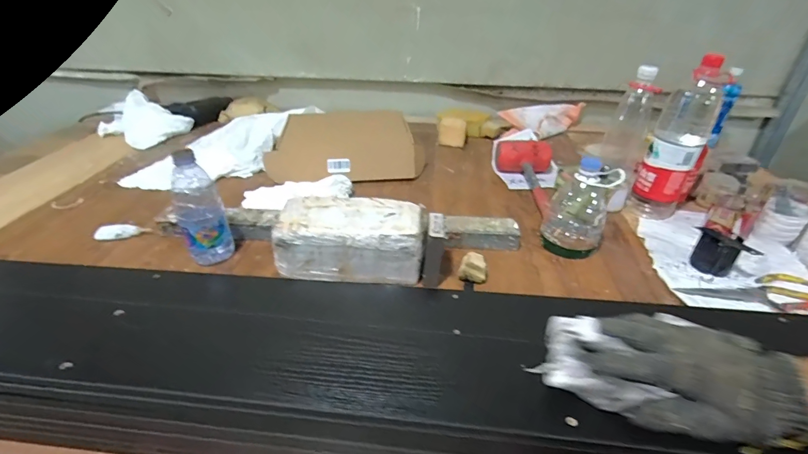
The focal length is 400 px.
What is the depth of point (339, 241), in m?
0.60
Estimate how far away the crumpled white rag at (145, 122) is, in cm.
119.9
